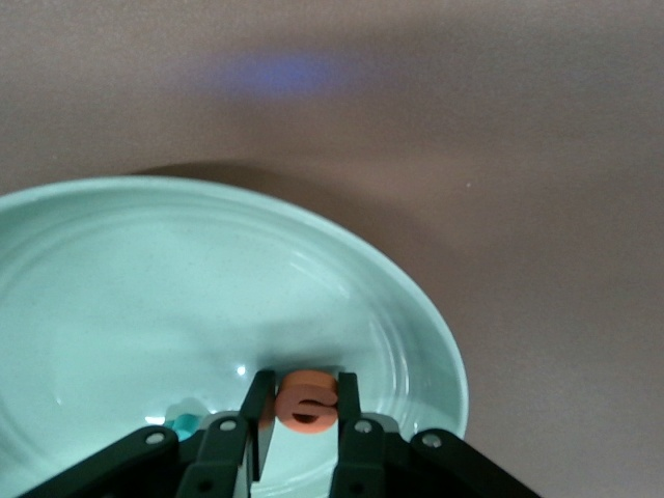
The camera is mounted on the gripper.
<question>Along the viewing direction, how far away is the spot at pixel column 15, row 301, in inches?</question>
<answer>Estimated at 5.2 inches.</answer>
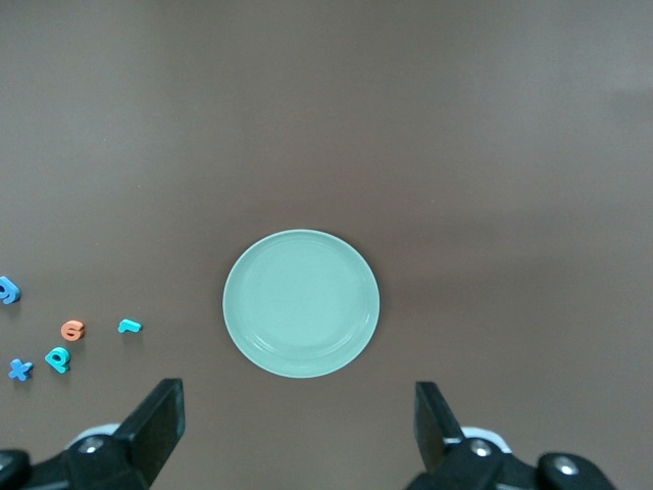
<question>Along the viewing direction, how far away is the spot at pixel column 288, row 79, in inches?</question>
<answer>Estimated at 18.4 inches.</answer>
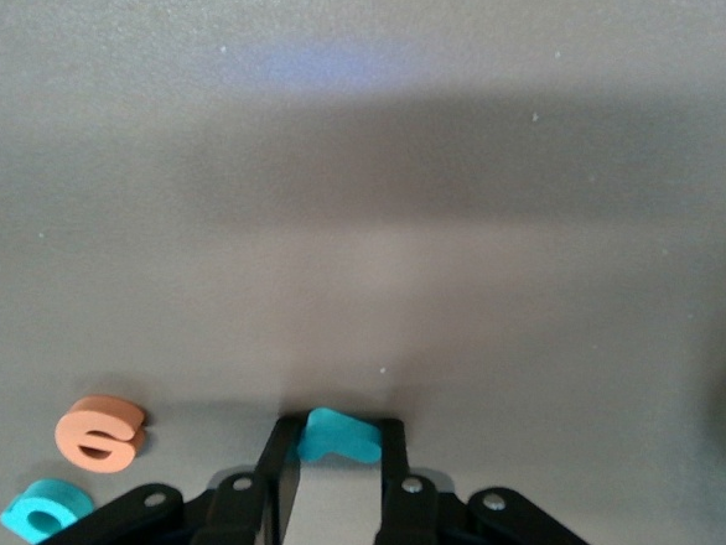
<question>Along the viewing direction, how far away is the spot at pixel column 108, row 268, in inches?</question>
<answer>Estimated at 5.4 inches.</answer>
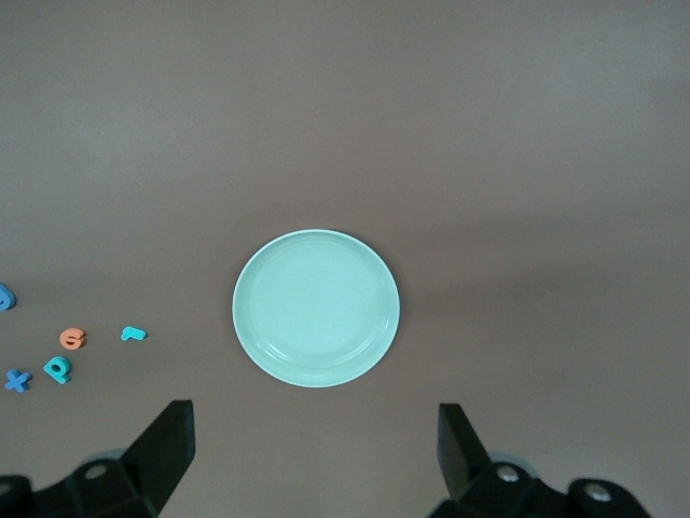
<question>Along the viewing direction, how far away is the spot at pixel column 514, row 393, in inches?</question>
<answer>Estimated at 21.9 inches.</answer>
